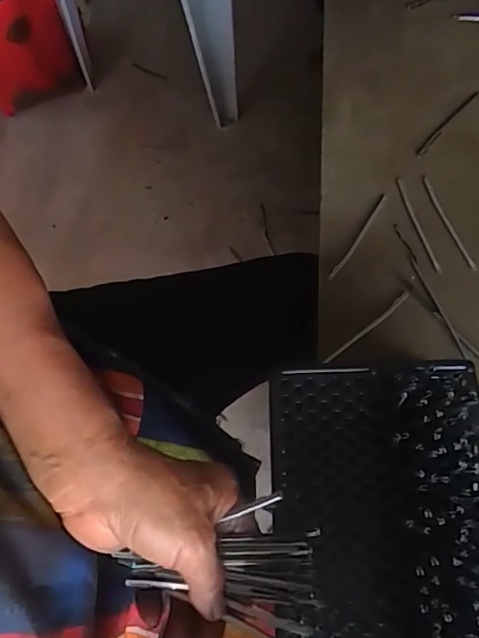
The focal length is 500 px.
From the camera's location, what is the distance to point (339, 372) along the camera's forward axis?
36.3 cm

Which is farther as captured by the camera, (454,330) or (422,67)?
(422,67)

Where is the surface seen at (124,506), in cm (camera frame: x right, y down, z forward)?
(-5.7, 9.3, 24.9)

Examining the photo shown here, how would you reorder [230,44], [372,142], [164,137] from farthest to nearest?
[164,137] → [230,44] → [372,142]

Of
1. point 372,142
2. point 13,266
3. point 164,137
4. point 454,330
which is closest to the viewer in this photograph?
point 13,266

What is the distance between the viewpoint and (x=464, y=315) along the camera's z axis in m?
0.462

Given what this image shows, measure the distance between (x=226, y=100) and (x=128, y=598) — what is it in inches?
40.21

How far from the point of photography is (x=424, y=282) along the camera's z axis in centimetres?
47.4

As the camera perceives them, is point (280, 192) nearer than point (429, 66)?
No

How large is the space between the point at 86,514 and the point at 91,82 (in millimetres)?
1109

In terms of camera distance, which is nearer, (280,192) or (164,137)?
(280,192)

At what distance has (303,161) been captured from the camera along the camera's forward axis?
3.514 feet

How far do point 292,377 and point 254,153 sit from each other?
34.33 inches

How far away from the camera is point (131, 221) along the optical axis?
110.0cm

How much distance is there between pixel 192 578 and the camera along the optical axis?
265 mm

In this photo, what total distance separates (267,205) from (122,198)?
1.047 feet

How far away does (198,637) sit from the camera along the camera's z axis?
0.288 metres

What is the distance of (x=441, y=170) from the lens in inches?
20.07

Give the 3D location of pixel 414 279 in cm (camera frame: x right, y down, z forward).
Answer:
(16.7, -3.8, 47.3)

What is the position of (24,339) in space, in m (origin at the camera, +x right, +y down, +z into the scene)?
(-0.114, 0.011, 0.267)

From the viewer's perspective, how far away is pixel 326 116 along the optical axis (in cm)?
53.2

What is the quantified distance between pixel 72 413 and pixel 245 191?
2.989ft

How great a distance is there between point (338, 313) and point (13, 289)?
11.28 inches
